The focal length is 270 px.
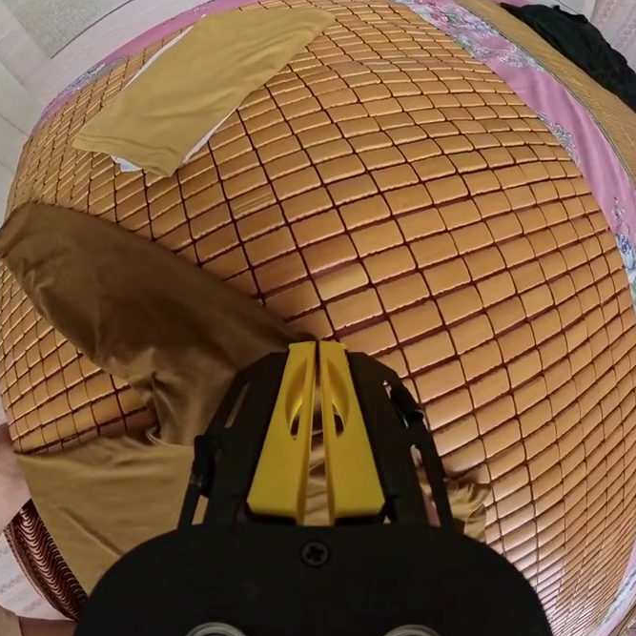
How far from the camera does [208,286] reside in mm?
182

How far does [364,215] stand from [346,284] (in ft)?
0.180

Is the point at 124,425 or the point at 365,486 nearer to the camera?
the point at 365,486

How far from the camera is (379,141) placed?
0.197 m

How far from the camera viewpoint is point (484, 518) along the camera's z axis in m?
0.152

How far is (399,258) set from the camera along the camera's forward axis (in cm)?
18.1

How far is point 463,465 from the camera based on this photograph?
0.161 metres

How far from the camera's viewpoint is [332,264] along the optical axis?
0.183 metres

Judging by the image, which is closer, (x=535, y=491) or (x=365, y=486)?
(x=365, y=486)

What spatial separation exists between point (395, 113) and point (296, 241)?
0.529 feet

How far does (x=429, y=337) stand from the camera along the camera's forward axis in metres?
0.173

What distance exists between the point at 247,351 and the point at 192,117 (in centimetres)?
21.6

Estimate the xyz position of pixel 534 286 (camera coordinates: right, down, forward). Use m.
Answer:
(0.176, -0.029, 0.176)

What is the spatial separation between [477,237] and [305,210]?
0.133 m

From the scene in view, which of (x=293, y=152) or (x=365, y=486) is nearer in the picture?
(x=365, y=486)

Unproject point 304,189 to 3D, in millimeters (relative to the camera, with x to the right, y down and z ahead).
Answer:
(-10, -98, 192)

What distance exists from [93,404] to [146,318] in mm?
100

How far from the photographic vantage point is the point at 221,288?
0.181 m

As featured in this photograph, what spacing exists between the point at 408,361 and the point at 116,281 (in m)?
0.239

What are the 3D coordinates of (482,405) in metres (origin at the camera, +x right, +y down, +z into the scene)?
(0.121, 0.062, 0.167)

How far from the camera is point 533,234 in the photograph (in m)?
0.182
